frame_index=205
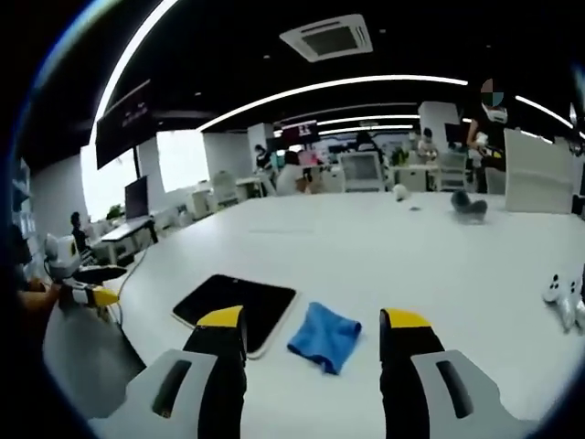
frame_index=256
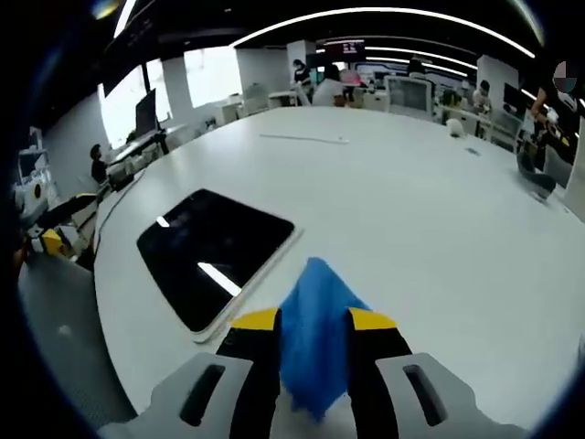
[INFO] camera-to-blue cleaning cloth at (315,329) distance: 0.1 metres.
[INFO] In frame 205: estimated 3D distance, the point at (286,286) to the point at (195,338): 0.3 metres.
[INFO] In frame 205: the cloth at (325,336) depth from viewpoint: 0.2 metres.
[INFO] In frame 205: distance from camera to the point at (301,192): 2.4 metres.
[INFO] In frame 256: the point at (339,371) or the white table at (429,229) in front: The point at (339,371).
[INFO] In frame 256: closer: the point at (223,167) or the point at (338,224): The point at (338,224).
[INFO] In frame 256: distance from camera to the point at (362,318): 0.1 metres.
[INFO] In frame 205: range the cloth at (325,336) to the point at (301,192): 2.2 metres.
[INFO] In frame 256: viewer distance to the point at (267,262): 0.2 metres.
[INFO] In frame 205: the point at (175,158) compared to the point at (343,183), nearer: The point at (343,183).
